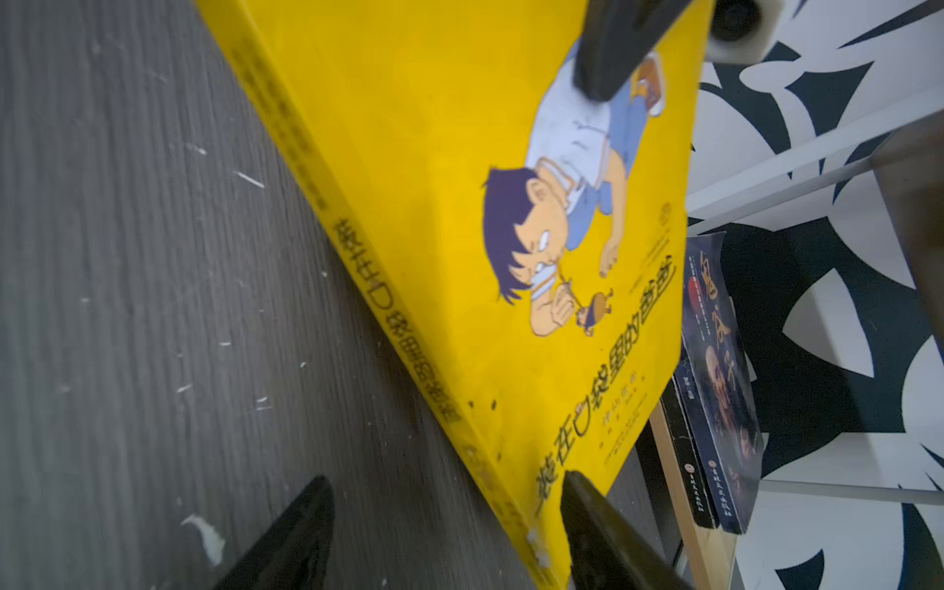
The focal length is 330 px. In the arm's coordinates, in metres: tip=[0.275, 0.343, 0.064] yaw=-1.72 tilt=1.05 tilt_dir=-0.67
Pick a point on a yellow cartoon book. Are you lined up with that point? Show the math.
Yellow cartoon book: pixel (496, 195)
Going straight down, the gripper lands at: (359, 475)
Gap right in the image ~ -0.014 m (measured parallel to the ground, though from here the point appears right of the landing spot)
Gap up in the image ~ 0.068 m
Image right, in the arm's axes = (cos(yaw), sin(yaw)) = (cos(-1.72), sin(-1.72)) = (-0.149, -0.989)
Image up, in the arm's axes = (-sin(yaw), cos(yaw)) = (0.989, -0.149)
Move = gap right * image right + gap up * image up = -0.014 * (-0.149, -0.989) + 0.068 * (0.989, -0.149) = (0.069, 0.004) m
Target = tip + move = (0.275, 0.343) + (0.069, 0.004) = (0.344, 0.347) m
Distance to move = sqrt(0.069**2 + 0.004**2) = 0.069 m
Lined up (within 0.02 m)? 0.069 >= 0.02, so no
